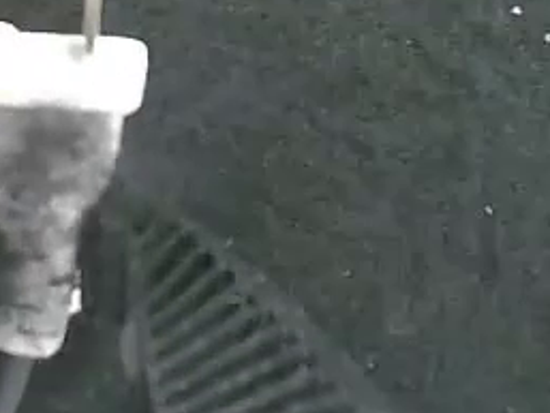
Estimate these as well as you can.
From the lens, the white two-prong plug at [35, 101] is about 4.1 in away.
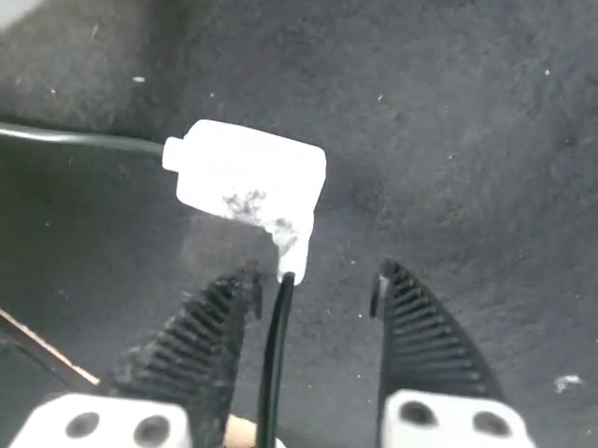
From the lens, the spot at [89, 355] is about 8.7 in away.
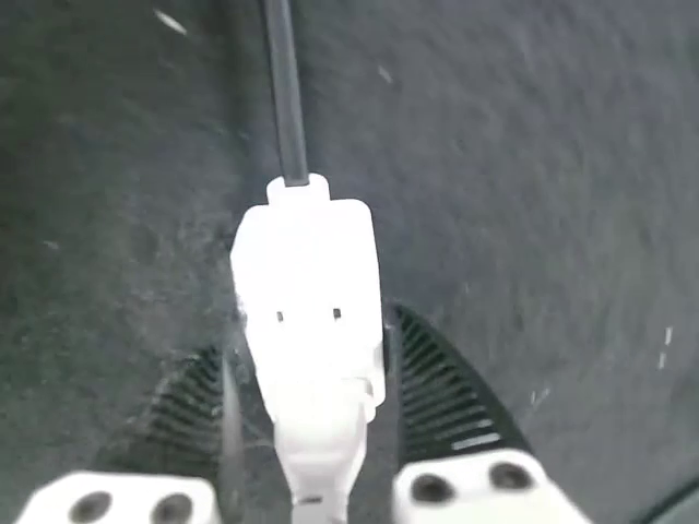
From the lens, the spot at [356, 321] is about 4.2 in away.
